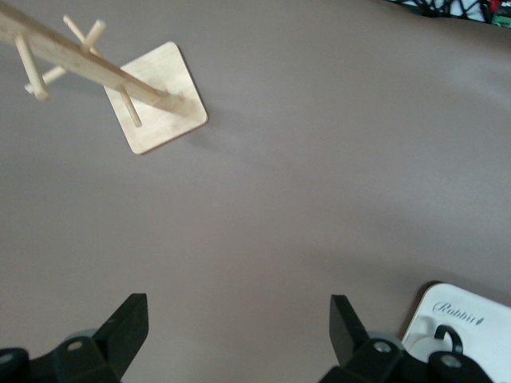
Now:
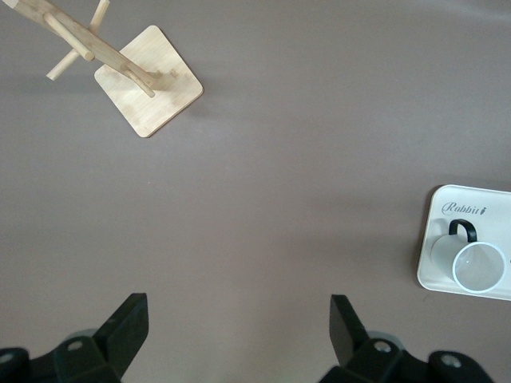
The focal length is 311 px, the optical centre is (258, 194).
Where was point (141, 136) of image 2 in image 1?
[135, 152]
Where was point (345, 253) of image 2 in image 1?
[316, 325]
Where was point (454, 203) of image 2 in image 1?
[449, 305]
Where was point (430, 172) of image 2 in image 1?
[430, 264]
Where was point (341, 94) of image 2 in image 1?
[352, 158]
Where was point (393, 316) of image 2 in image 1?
out of view
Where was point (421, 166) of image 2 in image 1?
[421, 255]
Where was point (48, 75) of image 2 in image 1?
[26, 88]
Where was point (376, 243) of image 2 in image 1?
hidden
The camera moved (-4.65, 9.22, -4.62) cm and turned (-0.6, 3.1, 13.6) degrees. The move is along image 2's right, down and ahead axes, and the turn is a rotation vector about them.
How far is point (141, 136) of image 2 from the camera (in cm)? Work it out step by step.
In image 1: (135, 152)
Lens distortion: small
With the camera's turn undone = (135, 152) rotated by (0.6, -3.1, -13.6) degrees = (108, 181)
Shift in y = 181 - 136 = 45 px
Pixels from centre = 181 - 194 = -13 px
Depth = (focal length × move down - pixels from centre × move ahead) / shift = (311 × 9.22 - (-13) × (-4.62)) / 45 = (2867.42 - 60.06) / 45 = 2807.36 / 45 = 62.4 cm
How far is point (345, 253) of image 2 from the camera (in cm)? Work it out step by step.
In image 1: (316, 325)
Lens distortion: small
With the camera's turn undone = (316, 325) rotated by (0.6, -3.1, -13.6) degrees = (327, 305)
Shift in y = 305 - 253 = 52 px
Pixels from centre = 305 - 194 = 111 px
Depth = (focal length × move down - pixels from centre × move ahead) / shift = (311 × 9.22 - 111 × (-4.62)) / 52 = (2867.42 - (-512.82)) / 52 = 3380.24 / 52 = 65.0 cm
